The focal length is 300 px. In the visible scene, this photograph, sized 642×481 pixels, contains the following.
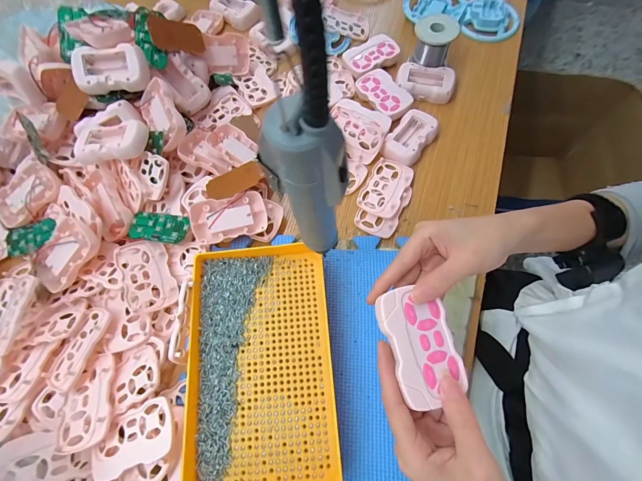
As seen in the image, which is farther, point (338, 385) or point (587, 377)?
point (338, 385)

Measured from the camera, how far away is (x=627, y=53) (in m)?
1.476

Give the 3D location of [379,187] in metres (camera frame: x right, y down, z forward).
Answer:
(0.080, -0.073, 0.409)

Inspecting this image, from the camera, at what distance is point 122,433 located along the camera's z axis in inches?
11.97

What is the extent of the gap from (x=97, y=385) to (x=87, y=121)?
0.327 metres

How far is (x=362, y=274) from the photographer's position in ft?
1.193

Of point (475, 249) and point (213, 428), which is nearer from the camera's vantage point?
point (475, 249)

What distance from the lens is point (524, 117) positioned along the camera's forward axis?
112.1 cm

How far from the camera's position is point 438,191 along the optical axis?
40.7 cm

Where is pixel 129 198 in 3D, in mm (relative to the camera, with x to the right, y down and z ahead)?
(-252, -55, 392)

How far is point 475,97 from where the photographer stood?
47.5 cm

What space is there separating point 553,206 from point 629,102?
1042mm

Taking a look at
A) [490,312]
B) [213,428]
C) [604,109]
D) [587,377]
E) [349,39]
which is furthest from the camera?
[604,109]

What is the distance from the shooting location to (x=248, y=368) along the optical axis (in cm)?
32.4

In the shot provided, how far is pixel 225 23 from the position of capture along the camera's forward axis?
0.543m

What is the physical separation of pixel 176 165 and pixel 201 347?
0.802 ft

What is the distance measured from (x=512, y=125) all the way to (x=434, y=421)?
1274mm

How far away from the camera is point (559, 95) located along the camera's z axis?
1.020 metres

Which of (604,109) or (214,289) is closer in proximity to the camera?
(214,289)

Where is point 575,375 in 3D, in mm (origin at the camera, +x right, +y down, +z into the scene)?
(200, 106, 234)

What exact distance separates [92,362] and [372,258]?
34.3 cm

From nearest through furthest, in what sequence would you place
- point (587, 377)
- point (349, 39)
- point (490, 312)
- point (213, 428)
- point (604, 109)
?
point (587, 377) → point (213, 428) → point (490, 312) → point (349, 39) → point (604, 109)

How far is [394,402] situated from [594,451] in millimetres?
137
